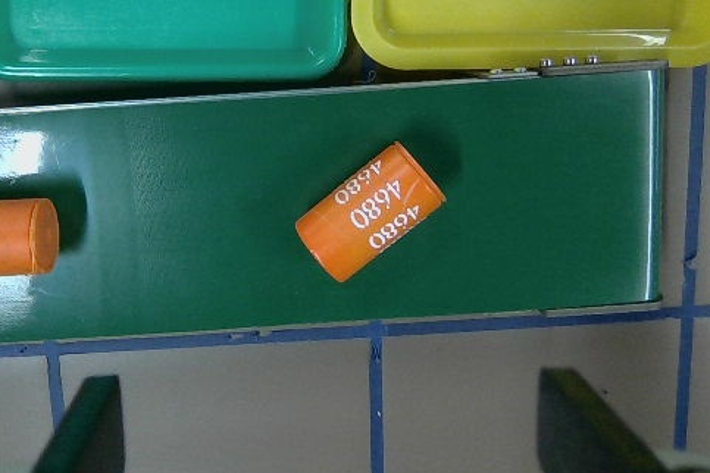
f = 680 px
what length is the orange cylinder at pixel [375, 207]
[centimetres] Roughly is fine. Spell it out. Eight centimetres.
Check whether the width of the orange cylinder at pixel [375, 207] is under 3.4 centimetres. True or false? False.
depth from camera for the orange cylinder at pixel [375, 207]
[centimetres] Roughly is fine. Spell it out. Forty centimetres.
